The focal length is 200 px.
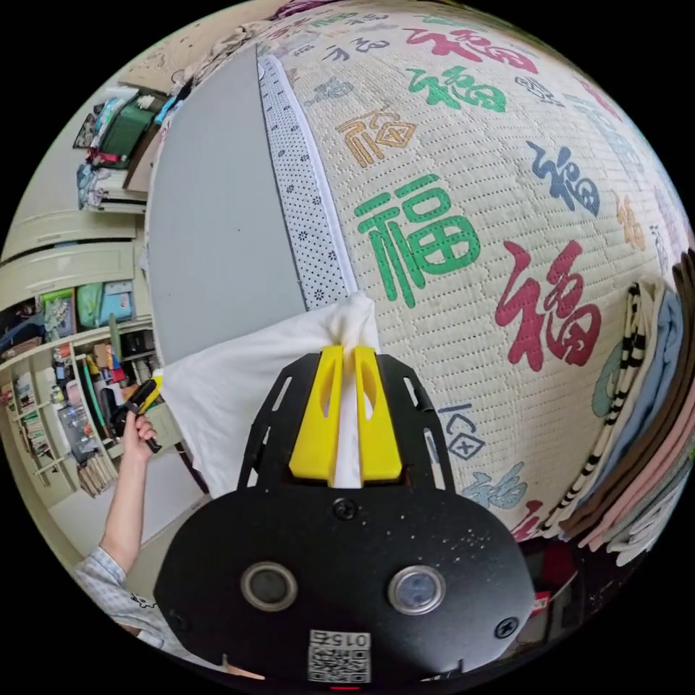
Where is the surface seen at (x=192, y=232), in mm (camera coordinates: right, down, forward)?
(-242, -187, 225)

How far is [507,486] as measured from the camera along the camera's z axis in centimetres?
15.4

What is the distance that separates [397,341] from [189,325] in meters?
0.31

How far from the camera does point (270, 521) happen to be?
4.1 centimetres

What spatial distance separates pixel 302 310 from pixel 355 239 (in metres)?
0.08

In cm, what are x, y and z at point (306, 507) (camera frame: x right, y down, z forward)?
(-1.2, 4.0, 4.5)

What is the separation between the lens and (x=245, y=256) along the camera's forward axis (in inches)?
7.61

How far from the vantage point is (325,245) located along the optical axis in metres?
0.16

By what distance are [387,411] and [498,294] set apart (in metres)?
0.13

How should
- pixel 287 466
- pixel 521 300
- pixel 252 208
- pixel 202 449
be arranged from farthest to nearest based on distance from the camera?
1. pixel 202 449
2. pixel 252 208
3. pixel 521 300
4. pixel 287 466

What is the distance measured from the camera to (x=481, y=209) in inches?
4.48

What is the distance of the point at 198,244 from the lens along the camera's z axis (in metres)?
0.22

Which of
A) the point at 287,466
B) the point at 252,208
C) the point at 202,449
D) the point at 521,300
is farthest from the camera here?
the point at 202,449

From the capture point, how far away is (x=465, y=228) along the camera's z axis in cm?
12.4

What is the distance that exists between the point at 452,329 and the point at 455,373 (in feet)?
0.12

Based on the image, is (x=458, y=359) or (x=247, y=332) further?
(x=247, y=332)

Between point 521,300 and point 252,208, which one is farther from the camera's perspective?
point 252,208

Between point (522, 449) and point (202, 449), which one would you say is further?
point (202, 449)

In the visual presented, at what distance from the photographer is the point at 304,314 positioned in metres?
0.18

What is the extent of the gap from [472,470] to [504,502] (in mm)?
77

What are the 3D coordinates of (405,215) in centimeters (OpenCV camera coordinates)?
(4.4, -11.2, 13.9)

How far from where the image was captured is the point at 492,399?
147mm

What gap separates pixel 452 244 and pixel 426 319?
6.3 centimetres
